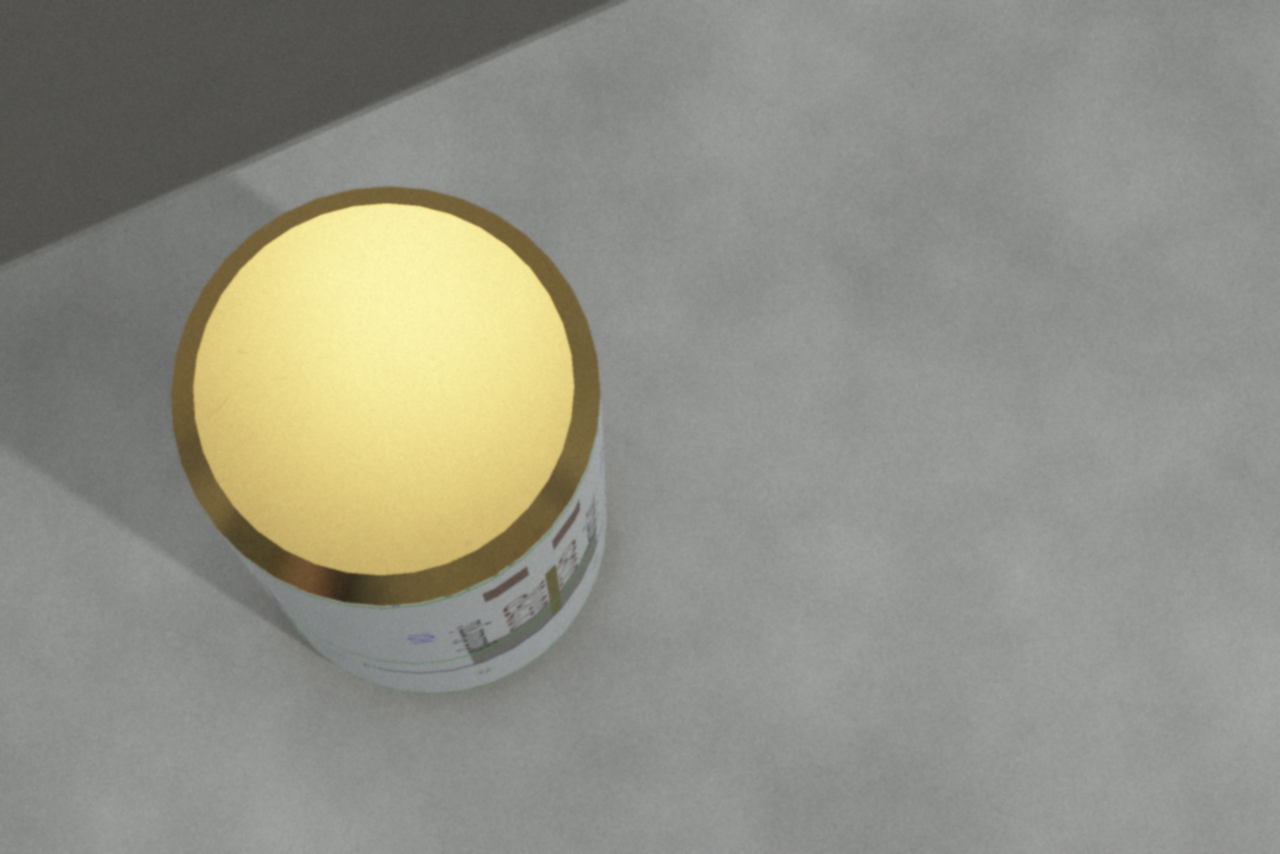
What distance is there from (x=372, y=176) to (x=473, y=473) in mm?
150

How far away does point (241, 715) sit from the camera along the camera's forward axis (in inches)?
22.08

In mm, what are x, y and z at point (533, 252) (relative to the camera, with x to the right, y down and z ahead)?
(-16, -27, 456)

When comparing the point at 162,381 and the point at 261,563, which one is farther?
the point at 162,381

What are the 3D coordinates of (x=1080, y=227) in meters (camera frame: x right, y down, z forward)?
(0.087, -0.039, 0.581)

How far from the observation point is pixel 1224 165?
58.4 cm

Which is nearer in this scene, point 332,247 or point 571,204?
point 332,247

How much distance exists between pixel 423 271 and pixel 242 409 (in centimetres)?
3.5

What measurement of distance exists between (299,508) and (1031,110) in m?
0.206

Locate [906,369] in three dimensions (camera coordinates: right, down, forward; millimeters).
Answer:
(52, -11, 575)

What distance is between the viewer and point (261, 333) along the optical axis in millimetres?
451

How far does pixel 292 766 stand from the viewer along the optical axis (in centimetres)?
55.9

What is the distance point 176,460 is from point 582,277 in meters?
0.087

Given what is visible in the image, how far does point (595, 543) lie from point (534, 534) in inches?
3.14

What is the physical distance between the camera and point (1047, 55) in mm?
589

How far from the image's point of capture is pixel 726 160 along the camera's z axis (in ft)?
1.915

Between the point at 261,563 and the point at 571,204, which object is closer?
the point at 261,563

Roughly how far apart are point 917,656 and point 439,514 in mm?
148

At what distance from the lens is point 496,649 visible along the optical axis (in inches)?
20.45

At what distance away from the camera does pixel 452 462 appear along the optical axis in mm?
447

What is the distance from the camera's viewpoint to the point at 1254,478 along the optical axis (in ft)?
1.873
